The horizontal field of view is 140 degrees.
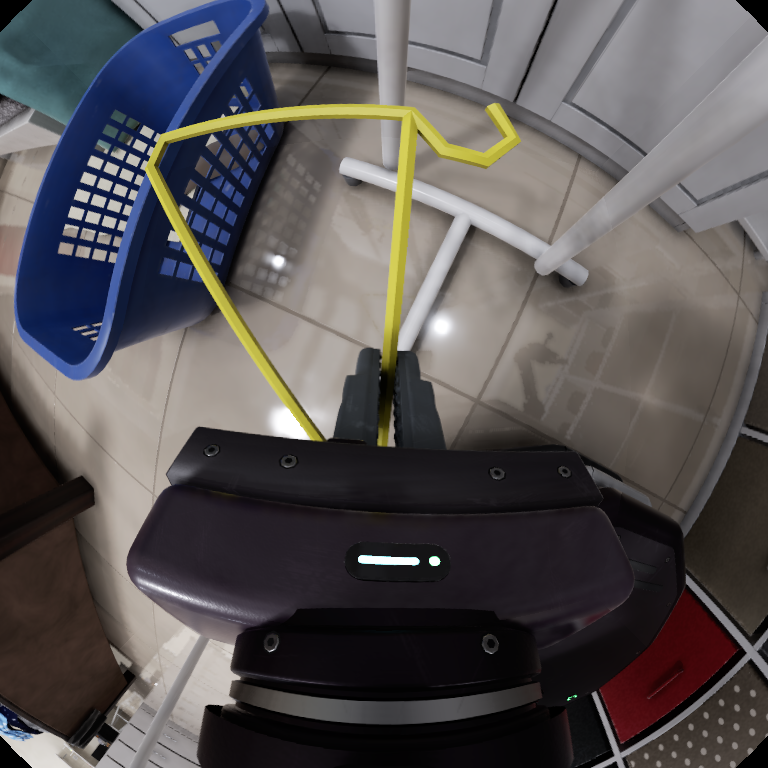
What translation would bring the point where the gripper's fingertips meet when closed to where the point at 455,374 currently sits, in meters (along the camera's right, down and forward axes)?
(0.107, -0.005, 0.304)

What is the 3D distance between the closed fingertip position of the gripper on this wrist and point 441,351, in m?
0.315

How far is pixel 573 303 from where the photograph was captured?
1.415ft

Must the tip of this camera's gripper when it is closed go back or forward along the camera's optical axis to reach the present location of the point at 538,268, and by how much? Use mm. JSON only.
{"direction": "forward", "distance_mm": 210}

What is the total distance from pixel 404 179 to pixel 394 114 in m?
0.036

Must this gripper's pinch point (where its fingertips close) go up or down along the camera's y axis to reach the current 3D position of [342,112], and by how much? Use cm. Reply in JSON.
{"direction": "up", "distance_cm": 11.6}

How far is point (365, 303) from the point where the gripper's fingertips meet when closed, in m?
0.323

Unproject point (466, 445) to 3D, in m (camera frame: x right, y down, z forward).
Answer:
(0.131, 0.098, 0.481)

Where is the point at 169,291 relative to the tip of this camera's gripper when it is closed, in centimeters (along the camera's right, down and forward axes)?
(-27.8, -11.0, 16.4)

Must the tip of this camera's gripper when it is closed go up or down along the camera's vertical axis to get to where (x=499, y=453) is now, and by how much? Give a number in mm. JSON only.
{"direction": "down", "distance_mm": 28}

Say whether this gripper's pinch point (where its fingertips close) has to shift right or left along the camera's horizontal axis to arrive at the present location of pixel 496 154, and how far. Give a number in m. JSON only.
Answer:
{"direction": "right", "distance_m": 0.050}

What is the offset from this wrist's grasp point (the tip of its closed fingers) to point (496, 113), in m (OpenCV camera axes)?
(0.052, -0.120, -0.060)

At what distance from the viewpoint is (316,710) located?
0.077 ft

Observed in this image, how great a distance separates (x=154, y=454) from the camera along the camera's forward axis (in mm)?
551

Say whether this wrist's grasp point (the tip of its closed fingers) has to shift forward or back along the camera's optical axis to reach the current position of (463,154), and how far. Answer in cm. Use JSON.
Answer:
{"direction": "back", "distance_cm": 5.2}

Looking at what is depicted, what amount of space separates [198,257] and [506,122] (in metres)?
0.163

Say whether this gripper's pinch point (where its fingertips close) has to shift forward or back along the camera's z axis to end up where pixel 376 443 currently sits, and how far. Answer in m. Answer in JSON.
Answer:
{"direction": "back", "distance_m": 0.057}

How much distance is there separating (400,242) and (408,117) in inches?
2.49

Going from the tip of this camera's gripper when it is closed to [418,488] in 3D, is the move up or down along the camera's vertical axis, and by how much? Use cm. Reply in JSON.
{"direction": "down", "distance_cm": 3.3}

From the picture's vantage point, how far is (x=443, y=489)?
6.7cm
